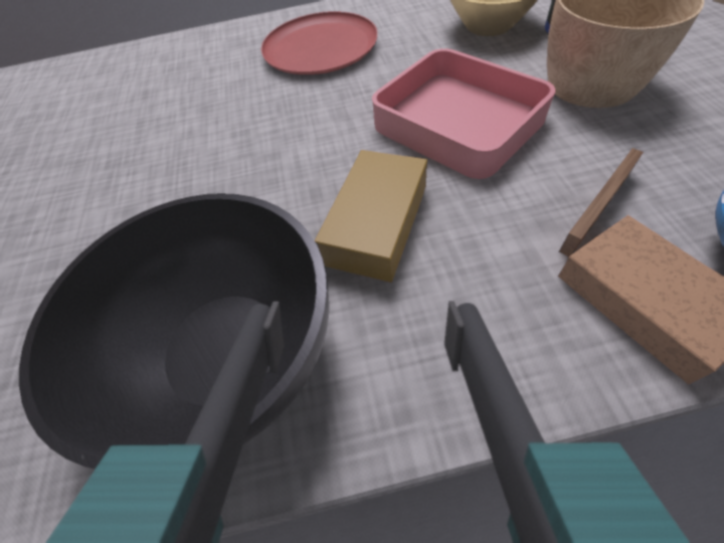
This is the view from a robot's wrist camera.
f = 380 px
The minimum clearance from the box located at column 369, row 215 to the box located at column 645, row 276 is 107 millimetres.
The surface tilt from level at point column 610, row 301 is 90 deg.
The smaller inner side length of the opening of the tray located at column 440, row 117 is 104 millimetres.
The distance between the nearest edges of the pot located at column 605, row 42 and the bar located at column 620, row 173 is 73 millimetres.
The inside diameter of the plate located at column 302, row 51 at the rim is 137 millimetres.
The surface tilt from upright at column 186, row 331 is 90 deg.
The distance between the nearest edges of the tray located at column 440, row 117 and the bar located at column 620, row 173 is 75 millimetres.
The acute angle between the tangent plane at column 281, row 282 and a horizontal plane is 42 deg.
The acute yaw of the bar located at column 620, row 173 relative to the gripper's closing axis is 48 deg.
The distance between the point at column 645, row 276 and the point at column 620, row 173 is 92 millimetres.
